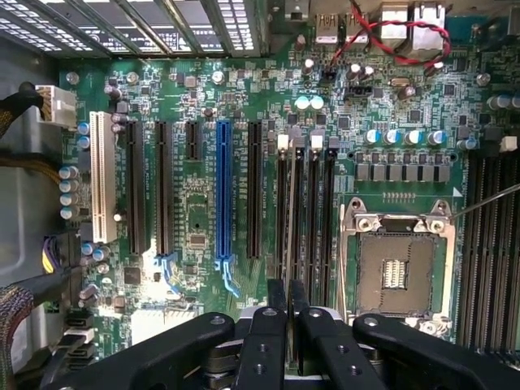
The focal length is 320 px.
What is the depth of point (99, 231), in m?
0.209
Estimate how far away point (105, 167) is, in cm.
20.6
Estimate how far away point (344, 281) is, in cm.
21.6
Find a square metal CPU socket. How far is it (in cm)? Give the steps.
Position in the image: (396, 262)
Edge pixels: (359, 272), (431, 276)
Apparent size = √((431 - 359)² + (276 - 272)²) = 72 px
Actual size ≈ 4.9 cm
Depth = focal length × actual size / apparent size = 320 × 4.9 / 72 = 21.8 cm
